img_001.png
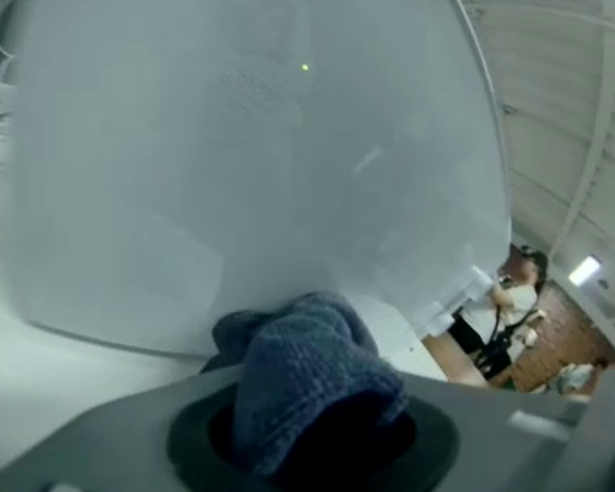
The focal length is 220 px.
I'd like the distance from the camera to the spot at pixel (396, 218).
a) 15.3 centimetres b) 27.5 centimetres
a) 15.3 centimetres
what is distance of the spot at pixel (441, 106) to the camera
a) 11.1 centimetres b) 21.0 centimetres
a) 11.1 centimetres
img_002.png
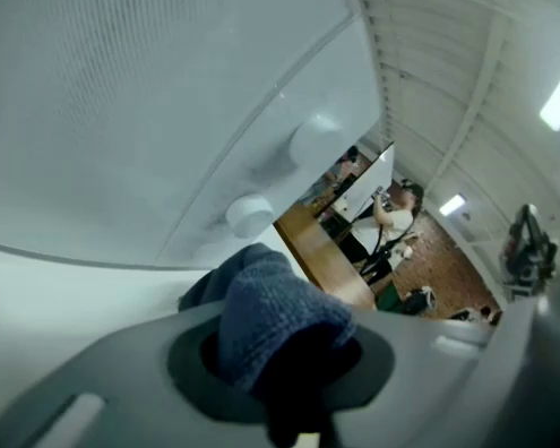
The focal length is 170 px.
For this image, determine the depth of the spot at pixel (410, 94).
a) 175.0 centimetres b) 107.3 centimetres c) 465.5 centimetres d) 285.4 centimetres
a) 175.0 centimetres
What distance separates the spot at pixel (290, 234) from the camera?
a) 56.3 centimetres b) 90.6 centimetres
a) 56.3 centimetres
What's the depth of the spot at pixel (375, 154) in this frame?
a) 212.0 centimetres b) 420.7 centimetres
b) 420.7 centimetres
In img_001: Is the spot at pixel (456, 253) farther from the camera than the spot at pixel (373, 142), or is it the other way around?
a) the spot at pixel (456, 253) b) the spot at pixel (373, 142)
a) the spot at pixel (456, 253)
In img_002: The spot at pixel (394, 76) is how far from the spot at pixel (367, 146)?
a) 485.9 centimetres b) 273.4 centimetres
b) 273.4 centimetres
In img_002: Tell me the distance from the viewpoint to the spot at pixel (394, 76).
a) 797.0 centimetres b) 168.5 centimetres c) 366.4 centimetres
b) 168.5 centimetres
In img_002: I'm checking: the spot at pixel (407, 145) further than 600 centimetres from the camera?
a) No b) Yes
a) No
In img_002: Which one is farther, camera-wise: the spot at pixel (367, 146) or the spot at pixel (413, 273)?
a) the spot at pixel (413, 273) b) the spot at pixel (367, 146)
b) the spot at pixel (367, 146)
